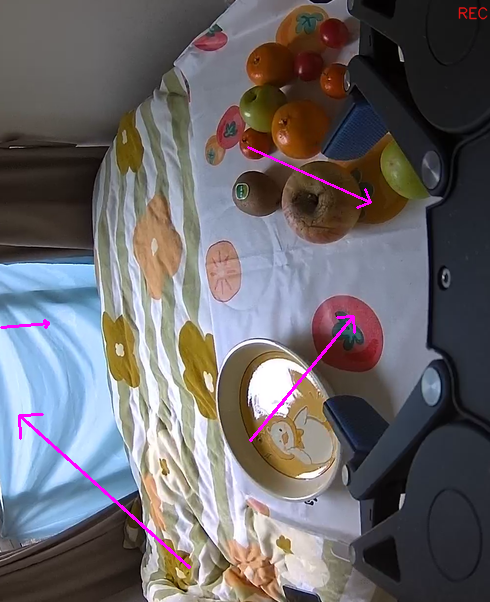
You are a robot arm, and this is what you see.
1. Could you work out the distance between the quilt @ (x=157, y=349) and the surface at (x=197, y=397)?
20.5cm
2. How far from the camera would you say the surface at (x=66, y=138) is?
132.2cm
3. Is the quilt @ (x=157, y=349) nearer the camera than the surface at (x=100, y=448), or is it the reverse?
the quilt @ (x=157, y=349)
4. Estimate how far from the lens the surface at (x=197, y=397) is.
93.1cm
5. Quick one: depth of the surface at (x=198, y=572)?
94.3cm
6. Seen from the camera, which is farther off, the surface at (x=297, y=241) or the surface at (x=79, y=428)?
the surface at (x=79, y=428)
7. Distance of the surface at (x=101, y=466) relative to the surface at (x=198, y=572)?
79.4cm
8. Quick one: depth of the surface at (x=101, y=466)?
152.9cm
